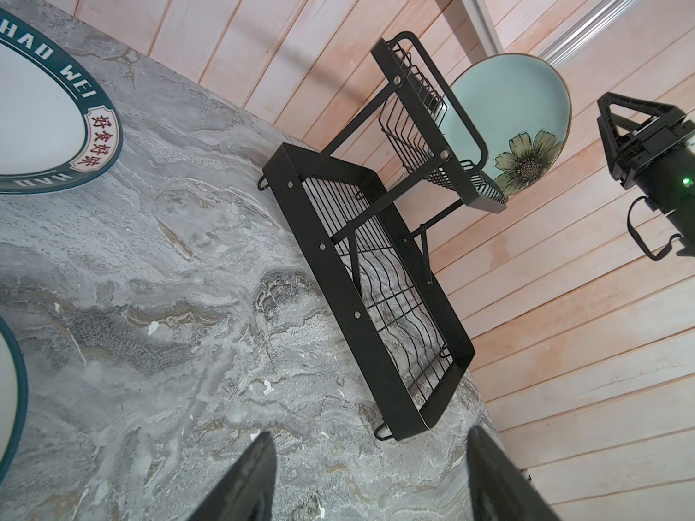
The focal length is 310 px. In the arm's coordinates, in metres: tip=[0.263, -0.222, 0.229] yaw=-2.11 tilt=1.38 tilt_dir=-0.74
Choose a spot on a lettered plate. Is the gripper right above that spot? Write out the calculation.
Lettered plate: pixel (27, 122)
Spot straight below the gripper: below the image
Error right in the image: about -0.213 m
Error up in the image: about 0.248 m
Image right, in the arm's axes = (cos(yaw), sin(yaw)) = (cos(-2.11), sin(-2.11)) = (-0.513, -0.858)
Image up, in the arm's axes = (-sin(yaw), cos(yaw)) = (0.858, -0.513)
Move = error right * image right + error up * image up = -0.213 * (-0.513, -0.858) + 0.248 * (0.858, -0.513) = (0.322, 0.056) m
Goal = tip + move = (0.263, -0.222) + (0.322, 0.056) = (0.585, -0.166) m
Length of the move = sqrt(0.322^2 + 0.056^2) = 0.327 m
Lined up (within 0.02 m)? 0.327 >= 0.02, so no
